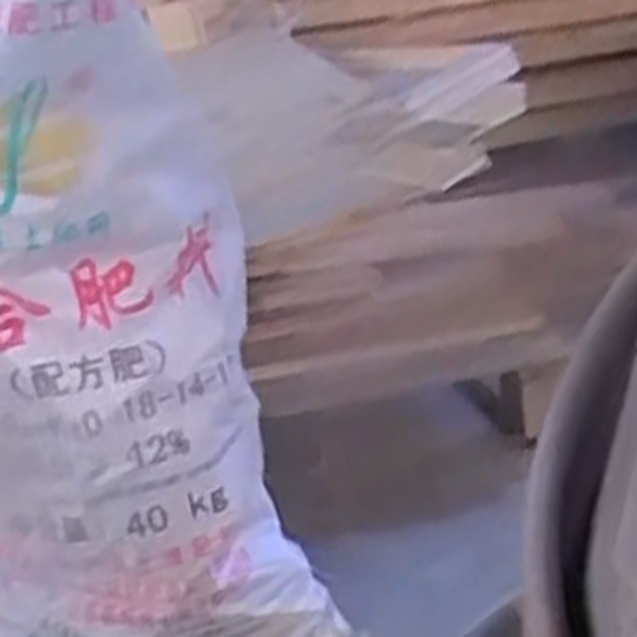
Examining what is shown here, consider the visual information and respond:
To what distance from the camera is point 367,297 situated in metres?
1.66

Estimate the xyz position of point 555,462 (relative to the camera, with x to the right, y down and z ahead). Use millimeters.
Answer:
(64, 39, 347)

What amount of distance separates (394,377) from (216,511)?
540 mm

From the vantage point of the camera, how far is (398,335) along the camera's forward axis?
5.631 feet

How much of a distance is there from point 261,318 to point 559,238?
22.11 inches

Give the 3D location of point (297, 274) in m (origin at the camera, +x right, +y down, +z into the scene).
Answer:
(-0.026, -0.053, 1.555)

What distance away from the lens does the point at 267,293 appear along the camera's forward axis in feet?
5.00

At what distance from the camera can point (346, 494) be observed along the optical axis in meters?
1.88

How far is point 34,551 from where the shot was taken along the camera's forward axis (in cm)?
128.1

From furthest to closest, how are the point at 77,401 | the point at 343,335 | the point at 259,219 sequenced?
1. the point at 343,335
2. the point at 259,219
3. the point at 77,401

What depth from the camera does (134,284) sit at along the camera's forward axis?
117.3cm

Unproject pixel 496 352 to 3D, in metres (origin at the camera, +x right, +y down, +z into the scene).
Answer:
(0.251, 0.049, 1.832)

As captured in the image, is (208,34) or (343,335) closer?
(343,335)

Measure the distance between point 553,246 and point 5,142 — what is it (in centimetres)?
99.5

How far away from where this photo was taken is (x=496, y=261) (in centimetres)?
180.8

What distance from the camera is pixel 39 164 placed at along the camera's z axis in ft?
3.65

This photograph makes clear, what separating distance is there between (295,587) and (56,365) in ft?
1.38

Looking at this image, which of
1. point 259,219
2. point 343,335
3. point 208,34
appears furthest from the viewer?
point 208,34

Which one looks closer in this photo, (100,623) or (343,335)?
(100,623)

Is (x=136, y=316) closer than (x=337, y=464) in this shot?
Yes

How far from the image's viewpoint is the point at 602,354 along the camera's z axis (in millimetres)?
356

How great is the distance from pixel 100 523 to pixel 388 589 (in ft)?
1.39

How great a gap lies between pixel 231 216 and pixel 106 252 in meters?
0.19
